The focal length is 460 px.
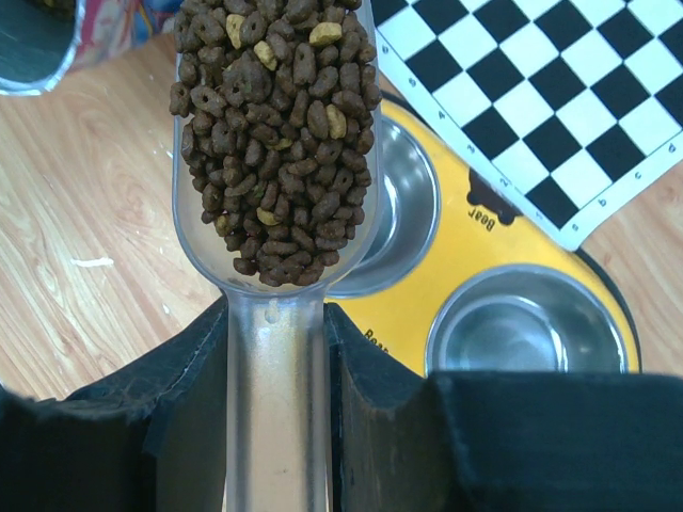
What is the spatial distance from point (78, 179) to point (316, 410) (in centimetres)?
32.7

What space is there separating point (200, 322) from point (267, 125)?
54 millimetres

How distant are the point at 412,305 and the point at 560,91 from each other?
230mm

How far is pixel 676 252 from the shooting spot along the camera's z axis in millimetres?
391

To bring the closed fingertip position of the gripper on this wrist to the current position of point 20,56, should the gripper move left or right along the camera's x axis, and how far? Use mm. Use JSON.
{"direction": "left", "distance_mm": 131}

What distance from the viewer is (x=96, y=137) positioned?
359 millimetres

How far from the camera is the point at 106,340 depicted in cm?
34.1

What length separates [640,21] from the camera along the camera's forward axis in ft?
1.346

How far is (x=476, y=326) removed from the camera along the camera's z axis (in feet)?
1.187

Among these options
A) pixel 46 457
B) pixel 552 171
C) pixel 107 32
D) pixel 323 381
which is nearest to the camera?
pixel 46 457

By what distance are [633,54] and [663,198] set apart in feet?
0.408

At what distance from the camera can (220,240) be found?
12.2 centimetres

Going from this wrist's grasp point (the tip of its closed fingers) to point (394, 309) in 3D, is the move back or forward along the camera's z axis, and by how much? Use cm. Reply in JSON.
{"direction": "forward", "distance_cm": 17.2}

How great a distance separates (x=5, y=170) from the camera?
0.349 metres

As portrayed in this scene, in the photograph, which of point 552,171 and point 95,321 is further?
point 552,171

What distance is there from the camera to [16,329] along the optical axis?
0.335 metres

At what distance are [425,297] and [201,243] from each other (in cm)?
22.4

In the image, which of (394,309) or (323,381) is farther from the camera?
(394,309)

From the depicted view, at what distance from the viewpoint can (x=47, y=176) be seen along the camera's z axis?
0.351 meters

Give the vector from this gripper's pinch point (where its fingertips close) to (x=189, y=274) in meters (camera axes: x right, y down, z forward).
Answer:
(-0.100, -0.002, 0.206)

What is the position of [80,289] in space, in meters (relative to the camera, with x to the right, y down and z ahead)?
(-0.207, 0.027, 0.344)

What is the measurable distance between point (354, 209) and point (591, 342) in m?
0.290

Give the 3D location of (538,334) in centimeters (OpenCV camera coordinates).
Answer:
(14.9, 6.0, 36.6)

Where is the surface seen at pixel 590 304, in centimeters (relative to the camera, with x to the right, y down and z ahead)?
(17.2, 3.4, 33.5)

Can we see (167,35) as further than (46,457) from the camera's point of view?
Yes

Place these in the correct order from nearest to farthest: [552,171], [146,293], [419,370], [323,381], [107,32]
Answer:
[323,381] → [107,32] → [419,370] → [146,293] → [552,171]

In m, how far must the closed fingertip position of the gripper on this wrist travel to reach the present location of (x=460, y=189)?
0.224
